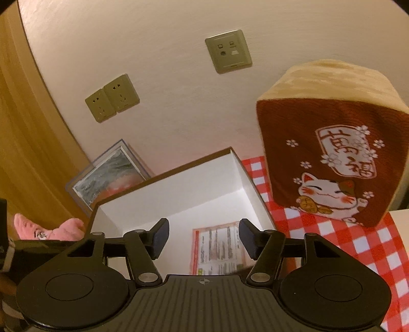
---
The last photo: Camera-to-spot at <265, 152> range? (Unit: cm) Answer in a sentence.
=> It's about 30.3 cm away.
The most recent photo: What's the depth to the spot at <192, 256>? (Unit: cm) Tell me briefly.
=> About 35.0 cm from the camera.
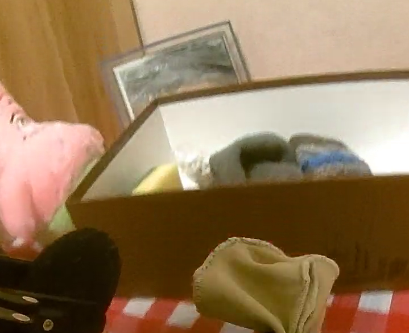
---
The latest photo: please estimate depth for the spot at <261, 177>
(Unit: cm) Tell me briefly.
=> Roughly 40.8 cm.
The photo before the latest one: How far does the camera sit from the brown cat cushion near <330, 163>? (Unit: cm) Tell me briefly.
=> Roughly 23.1 cm.
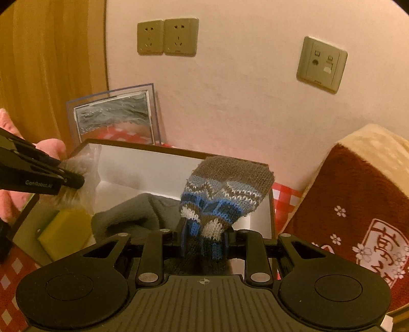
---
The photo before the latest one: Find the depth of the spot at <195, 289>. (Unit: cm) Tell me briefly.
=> Approximately 15.1 cm.
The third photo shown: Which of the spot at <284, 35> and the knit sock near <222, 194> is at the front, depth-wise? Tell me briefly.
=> Looks like the knit sock near <222, 194>.
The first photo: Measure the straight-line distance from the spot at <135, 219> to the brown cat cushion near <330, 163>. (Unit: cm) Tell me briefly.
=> Straight line: 43.3 cm.
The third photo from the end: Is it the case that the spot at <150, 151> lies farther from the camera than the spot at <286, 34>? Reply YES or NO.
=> YES.
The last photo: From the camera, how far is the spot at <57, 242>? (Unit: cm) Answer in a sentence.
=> That's 20.7 cm.
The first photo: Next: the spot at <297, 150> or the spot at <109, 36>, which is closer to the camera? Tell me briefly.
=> Should be the spot at <297, 150>.
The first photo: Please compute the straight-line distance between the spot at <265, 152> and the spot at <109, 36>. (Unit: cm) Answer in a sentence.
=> The distance is about 46.7 cm.
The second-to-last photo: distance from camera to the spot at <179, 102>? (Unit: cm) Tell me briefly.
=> About 56.2 cm.
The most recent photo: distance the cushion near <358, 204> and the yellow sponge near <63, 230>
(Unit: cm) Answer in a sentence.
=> They're about 39.0 cm apart.
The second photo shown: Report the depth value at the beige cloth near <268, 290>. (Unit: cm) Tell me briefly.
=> 14.0 cm from the camera.
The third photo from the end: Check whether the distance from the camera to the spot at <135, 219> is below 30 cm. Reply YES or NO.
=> NO.
